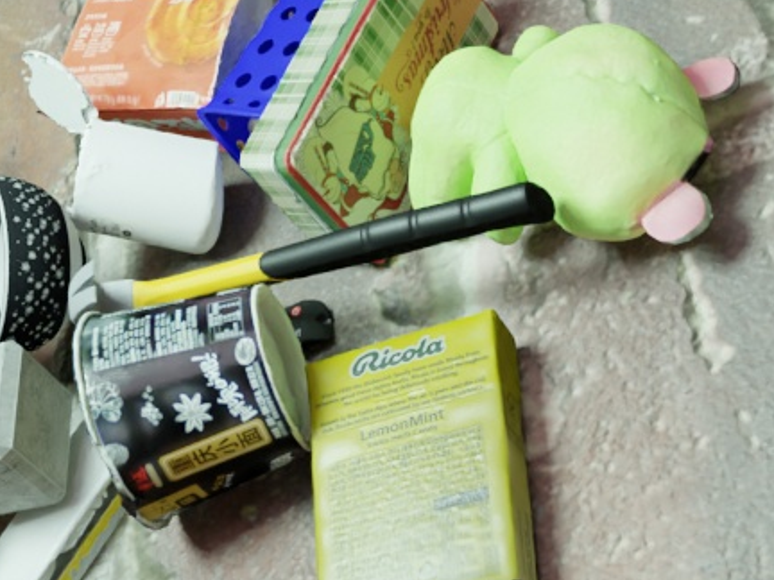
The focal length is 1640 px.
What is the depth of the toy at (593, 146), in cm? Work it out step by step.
Opposite edges: (410, 133), (710, 133)
Actual span ≈ 17.5 cm
Apparent span = 710 - 410 = 300 px
Distance = focal length · actual span / apparent span = 1640 · 17.5 / 300 = 95.7 cm
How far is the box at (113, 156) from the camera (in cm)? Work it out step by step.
Opposite edges: (27, 90), (223, 194)
Actual span ≈ 15.2 cm
Apparent span = √((223 - 27)² + (194 - 90)²) = 222 px
Distance = focal length · actual span / apparent span = 1640 · 15.2 / 222 = 112.3 cm
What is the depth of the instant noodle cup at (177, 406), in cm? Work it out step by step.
Opposite edges: (88, 433), (306, 361)
Actual span ≈ 13.6 cm
Apparent span = √((306 - 88)² + (433 - 361)²) = 230 px
Distance = focal length · actual span / apparent span = 1640 · 13.6 / 230 = 97.0 cm
